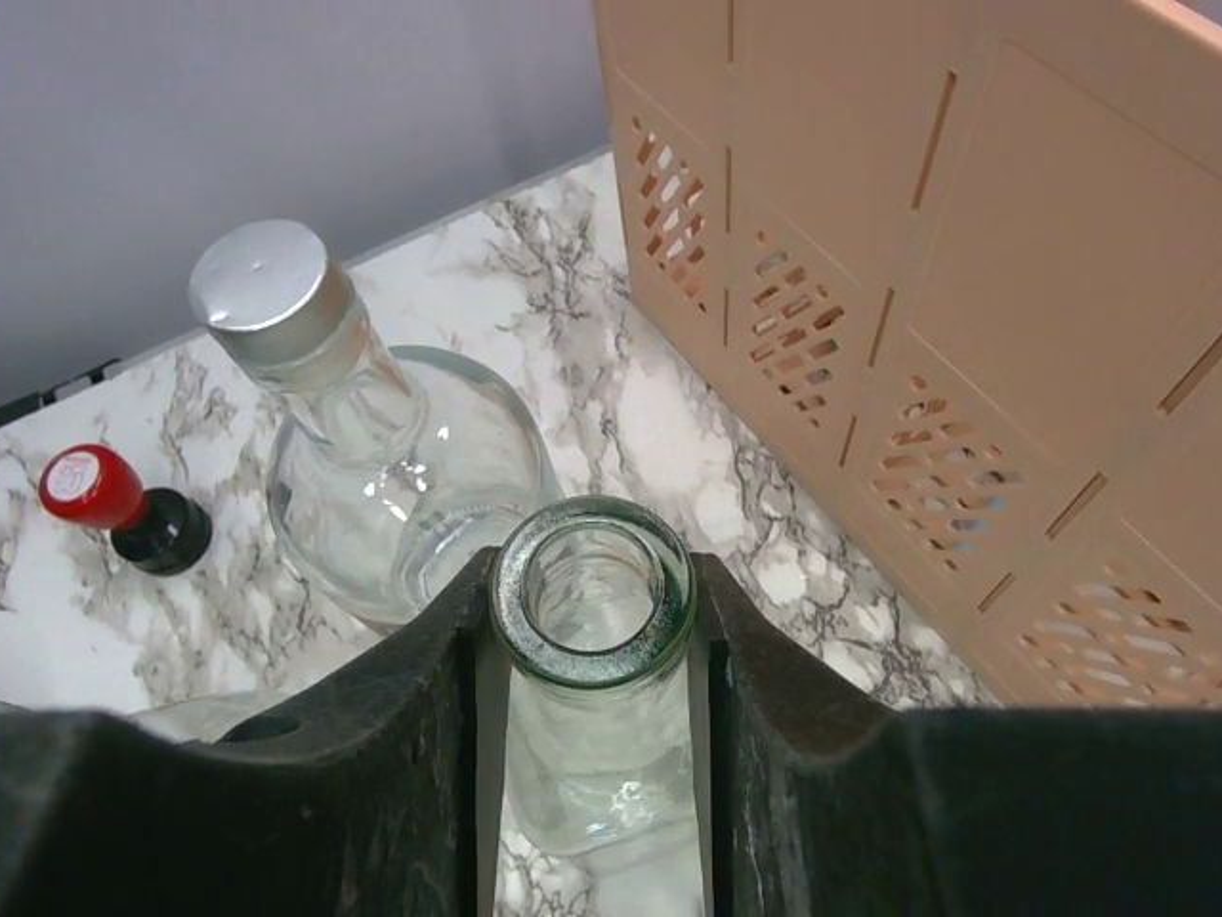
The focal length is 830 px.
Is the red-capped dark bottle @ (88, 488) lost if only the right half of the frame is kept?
Yes
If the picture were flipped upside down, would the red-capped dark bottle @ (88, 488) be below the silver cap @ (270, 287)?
No
